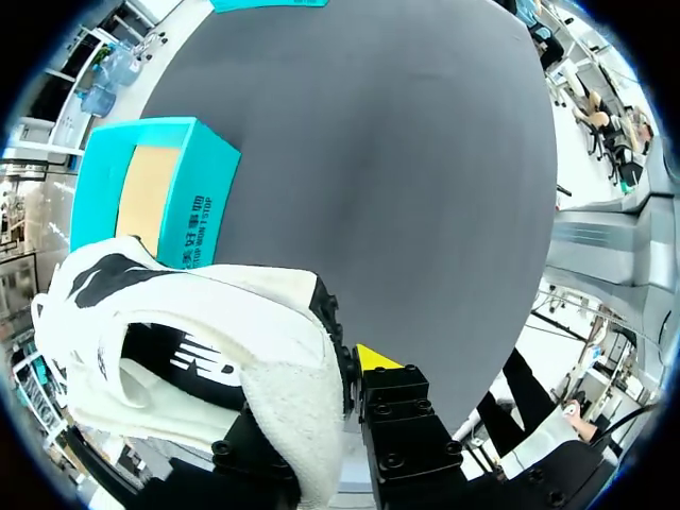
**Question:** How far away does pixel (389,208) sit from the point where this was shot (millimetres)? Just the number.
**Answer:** 328

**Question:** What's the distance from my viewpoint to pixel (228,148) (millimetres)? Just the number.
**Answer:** 263

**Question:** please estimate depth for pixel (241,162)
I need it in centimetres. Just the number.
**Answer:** 31

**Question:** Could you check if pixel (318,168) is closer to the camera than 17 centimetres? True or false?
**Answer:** False

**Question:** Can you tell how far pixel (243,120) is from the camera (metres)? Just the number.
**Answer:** 0.30

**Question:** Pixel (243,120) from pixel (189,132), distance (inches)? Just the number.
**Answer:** 6

